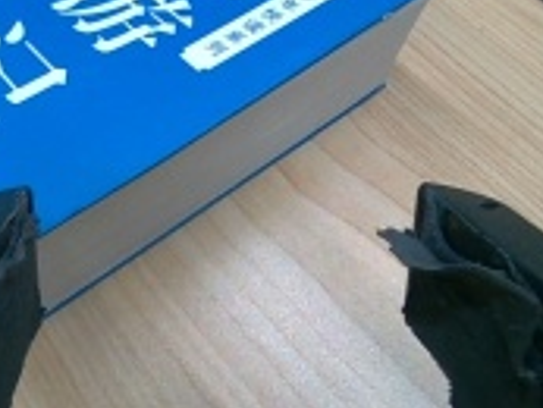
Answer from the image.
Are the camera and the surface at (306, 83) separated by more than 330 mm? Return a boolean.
false

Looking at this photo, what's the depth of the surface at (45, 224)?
111 mm

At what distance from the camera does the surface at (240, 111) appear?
133 mm

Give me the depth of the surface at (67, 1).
141 mm

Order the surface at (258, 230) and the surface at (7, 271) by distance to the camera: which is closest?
the surface at (7, 271)

